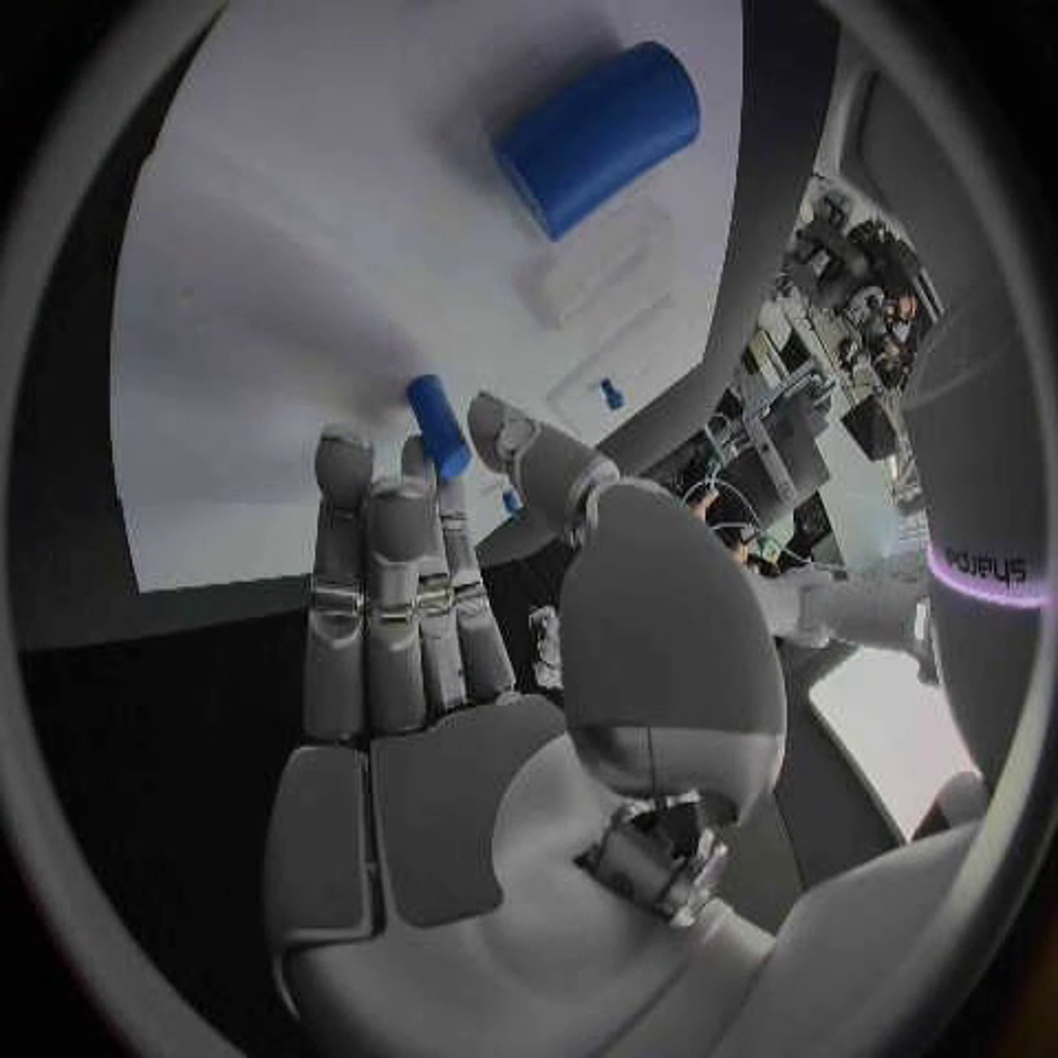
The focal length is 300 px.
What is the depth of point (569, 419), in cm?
25.6
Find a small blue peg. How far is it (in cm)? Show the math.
Position in the image: (439, 426)
Edges: (416, 377), (458, 477)
Apparent size = sqrt((458 - 416)**2 + (477 - 377)**2) = 108 px
Actual size ~ 4.3 cm
Depth = focal length * actual size / apparent size = 300 * 4.3 / 108 = 11.9 cm
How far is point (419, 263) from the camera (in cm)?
8.6
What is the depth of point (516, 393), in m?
0.19
